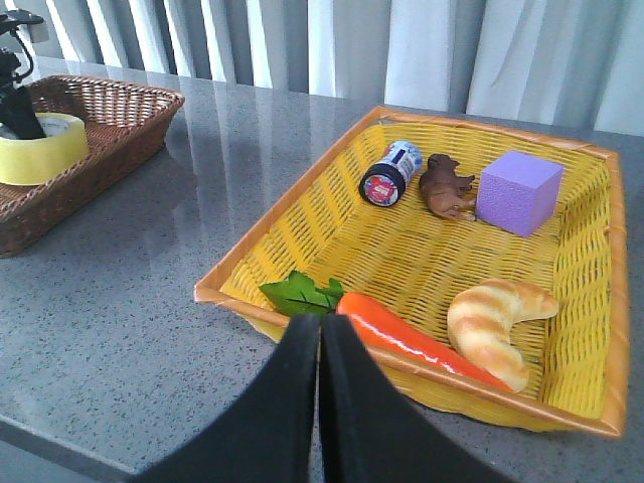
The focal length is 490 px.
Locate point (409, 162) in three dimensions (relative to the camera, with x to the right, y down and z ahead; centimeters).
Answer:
(10.3, -7.7, 56.8)

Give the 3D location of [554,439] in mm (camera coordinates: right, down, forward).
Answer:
(166, 148, 352)

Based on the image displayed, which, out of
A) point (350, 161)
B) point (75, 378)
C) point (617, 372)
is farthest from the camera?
point (350, 161)

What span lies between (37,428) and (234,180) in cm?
35.8

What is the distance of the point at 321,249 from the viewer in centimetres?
50.7

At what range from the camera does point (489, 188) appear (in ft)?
1.721

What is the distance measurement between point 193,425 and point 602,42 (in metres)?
0.720

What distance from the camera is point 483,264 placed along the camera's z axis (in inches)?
19.48

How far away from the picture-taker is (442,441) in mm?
63

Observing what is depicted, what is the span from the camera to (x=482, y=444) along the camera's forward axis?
349 millimetres

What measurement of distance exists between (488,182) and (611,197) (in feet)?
0.372

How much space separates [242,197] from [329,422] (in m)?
0.545

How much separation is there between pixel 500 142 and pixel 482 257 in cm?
16.8

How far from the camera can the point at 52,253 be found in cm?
52.1

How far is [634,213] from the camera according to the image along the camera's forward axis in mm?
570

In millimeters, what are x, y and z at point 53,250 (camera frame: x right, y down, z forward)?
(-279, 21, 526)

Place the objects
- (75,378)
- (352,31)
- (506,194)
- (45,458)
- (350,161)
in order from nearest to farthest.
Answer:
(45,458) → (75,378) → (506,194) → (350,161) → (352,31)

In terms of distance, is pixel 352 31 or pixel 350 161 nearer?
pixel 350 161

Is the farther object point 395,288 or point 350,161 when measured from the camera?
point 350,161

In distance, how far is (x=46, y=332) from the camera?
17.23 inches

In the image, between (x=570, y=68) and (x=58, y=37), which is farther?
(x=58, y=37)

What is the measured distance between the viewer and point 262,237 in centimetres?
42.3

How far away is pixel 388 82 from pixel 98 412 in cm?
66.8
